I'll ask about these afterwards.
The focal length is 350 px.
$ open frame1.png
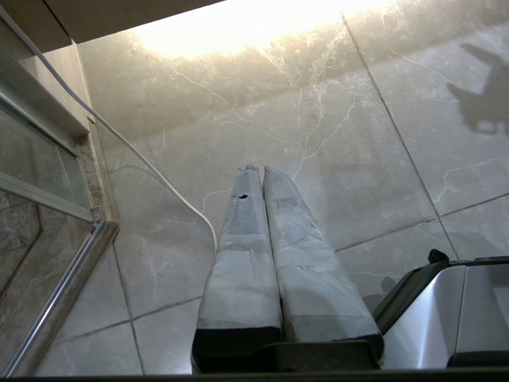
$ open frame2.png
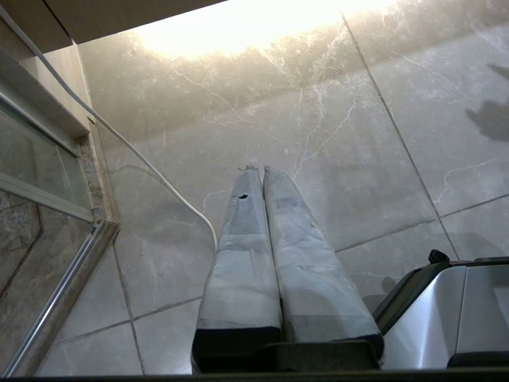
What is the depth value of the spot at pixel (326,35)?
I'd estimate 72.1cm.
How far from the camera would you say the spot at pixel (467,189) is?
About 64.6cm from the camera.
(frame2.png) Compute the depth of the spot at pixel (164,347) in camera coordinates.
Its depth is about 54.4cm.
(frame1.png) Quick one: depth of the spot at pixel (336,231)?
Estimated at 61.4cm.
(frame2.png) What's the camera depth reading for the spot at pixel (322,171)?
I'd estimate 64.3cm.
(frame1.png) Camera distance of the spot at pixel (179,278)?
Somewhere near 57.6cm.
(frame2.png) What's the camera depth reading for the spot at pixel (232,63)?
The depth is 69.5cm.
